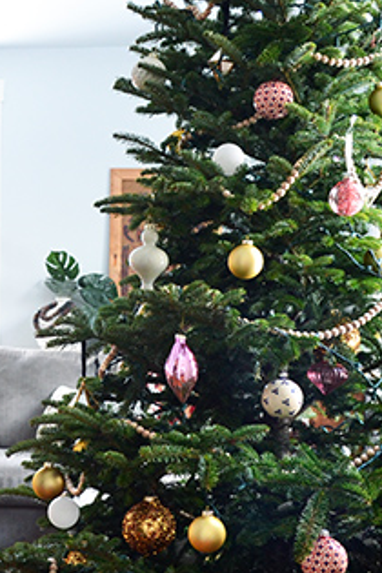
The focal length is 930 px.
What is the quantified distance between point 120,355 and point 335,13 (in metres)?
0.76

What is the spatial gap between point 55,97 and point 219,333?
4655mm

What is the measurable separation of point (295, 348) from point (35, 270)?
179 inches

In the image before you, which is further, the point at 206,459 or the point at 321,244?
the point at 321,244

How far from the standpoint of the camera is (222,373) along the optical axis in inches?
72.3

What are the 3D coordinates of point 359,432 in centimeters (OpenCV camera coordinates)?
(32, 28, 180)

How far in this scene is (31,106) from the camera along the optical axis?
6080mm

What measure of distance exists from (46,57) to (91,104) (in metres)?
0.44

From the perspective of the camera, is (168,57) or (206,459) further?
(168,57)

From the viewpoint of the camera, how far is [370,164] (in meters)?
1.86

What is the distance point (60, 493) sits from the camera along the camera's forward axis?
1794 mm

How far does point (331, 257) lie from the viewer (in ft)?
5.65

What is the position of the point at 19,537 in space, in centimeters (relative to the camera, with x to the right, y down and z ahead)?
(-71, 104, 376)

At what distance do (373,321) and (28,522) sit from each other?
2418 millimetres

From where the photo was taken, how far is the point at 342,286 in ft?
5.72

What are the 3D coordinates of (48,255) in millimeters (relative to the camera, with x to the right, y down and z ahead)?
(-919, -198, 5952)

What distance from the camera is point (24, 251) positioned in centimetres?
605

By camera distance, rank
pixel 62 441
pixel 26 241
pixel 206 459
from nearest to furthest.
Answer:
pixel 206 459 < pixel 62 441 < pixel 26 241

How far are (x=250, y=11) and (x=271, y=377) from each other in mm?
735

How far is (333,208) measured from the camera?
1.69 m

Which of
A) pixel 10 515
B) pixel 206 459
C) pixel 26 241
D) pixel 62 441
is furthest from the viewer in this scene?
pixel 26 241

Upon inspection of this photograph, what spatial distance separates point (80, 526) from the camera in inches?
73.4

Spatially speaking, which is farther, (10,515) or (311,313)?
(10,515)
